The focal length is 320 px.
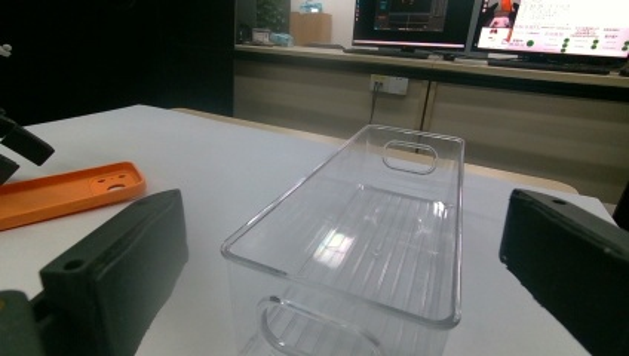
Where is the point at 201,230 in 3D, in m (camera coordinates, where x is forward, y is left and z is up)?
(0.280, 0.098, -0.046)

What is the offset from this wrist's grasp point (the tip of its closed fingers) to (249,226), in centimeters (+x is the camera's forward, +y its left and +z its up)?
(4.5, 4.0, -1.7)

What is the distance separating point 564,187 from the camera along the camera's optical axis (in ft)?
1.506

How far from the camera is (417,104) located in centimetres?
148.3

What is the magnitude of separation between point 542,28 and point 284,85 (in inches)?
48.24

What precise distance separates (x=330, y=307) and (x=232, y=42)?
1433 mm

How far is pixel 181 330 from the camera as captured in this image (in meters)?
0.187

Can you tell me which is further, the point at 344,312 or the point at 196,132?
the point at 196,132

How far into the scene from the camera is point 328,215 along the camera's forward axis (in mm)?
280

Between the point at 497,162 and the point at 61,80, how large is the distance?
1724 millimetres

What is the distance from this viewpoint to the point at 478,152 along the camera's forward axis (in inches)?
57.21

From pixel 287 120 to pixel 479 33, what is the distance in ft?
3.456

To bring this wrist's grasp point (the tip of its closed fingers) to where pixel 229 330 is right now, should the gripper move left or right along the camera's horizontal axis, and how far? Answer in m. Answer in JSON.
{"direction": "left", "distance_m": 0.059}

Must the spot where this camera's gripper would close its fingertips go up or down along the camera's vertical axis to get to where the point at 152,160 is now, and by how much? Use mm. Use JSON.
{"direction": "up", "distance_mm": 28}

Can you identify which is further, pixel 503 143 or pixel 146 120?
pixel 503 143

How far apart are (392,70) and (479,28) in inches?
21.92

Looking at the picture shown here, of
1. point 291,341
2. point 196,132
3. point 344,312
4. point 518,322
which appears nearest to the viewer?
point 344,312

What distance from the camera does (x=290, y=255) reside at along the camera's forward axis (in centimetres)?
21.6

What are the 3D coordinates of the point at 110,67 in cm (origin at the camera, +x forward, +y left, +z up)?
(125.3, 79.7, 43.1)

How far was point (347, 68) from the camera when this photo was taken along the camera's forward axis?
4.790 ft

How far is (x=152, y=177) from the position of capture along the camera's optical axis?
0.372m

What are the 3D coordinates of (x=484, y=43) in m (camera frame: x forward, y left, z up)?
(1.562, -0.831, 0.652)

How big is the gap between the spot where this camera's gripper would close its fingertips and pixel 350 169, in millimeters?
207

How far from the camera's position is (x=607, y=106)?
119.9cm

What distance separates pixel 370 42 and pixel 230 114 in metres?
0.907

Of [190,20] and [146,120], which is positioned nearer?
[146,120]

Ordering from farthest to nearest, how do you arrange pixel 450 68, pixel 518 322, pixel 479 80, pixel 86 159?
pixel 450 68 → pixel 479 80 → pixel 86 159 → pixel 518 322
